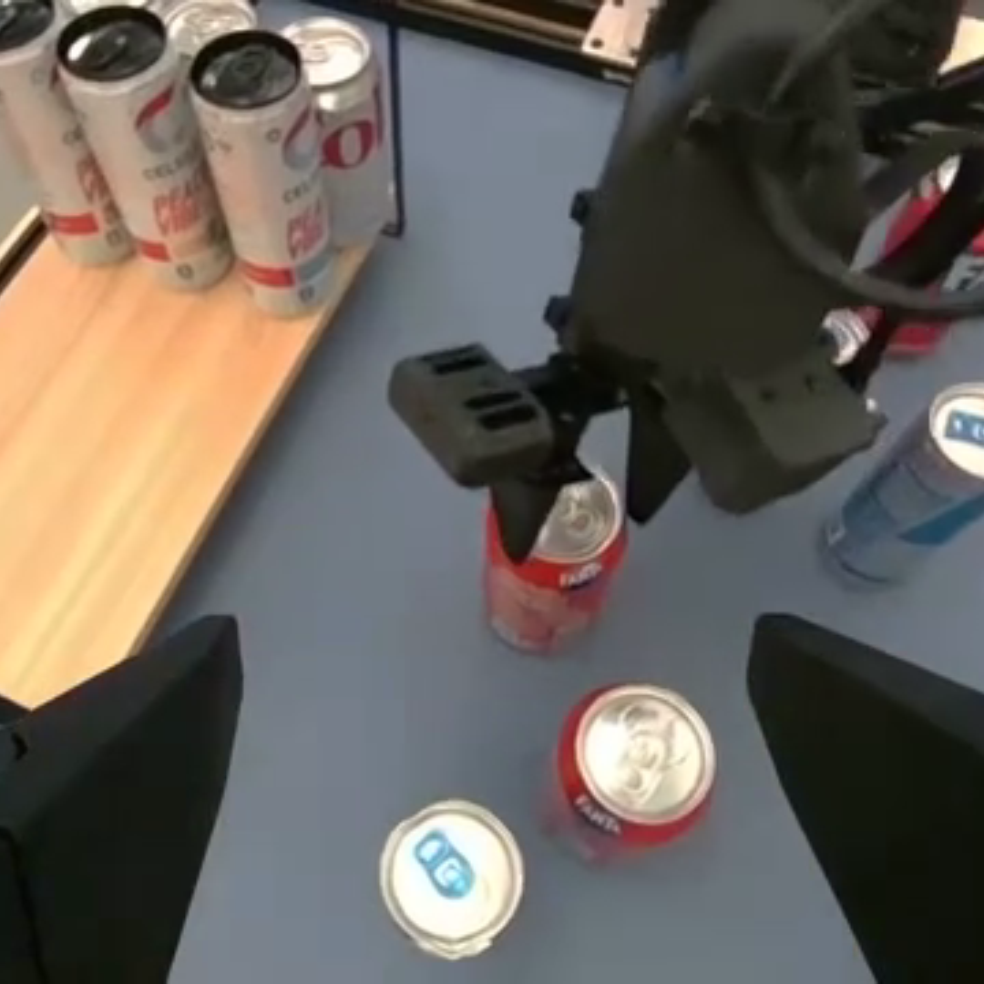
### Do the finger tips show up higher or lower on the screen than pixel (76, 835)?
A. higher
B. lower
A. higher

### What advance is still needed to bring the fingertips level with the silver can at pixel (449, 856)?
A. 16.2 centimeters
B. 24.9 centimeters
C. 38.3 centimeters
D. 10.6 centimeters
A. 16.2 centimeters

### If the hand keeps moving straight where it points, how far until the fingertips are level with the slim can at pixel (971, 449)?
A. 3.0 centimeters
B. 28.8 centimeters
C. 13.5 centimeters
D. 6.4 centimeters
B. 28.8 centimeters

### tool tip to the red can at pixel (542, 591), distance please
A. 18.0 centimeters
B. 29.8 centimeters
B. 29.8 centimeters

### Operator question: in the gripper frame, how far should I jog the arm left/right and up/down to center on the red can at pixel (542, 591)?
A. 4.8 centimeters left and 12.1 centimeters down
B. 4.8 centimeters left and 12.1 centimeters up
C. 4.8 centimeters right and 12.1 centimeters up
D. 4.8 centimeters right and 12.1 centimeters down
D. 4.8 centimeters right and 12.1 centimeters down

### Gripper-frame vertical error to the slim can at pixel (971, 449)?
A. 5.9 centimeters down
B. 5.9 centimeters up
A. 5.9 centimeters down

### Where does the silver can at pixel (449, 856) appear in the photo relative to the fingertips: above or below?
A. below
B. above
A. below

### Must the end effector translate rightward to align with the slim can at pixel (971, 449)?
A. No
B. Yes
B. Yes

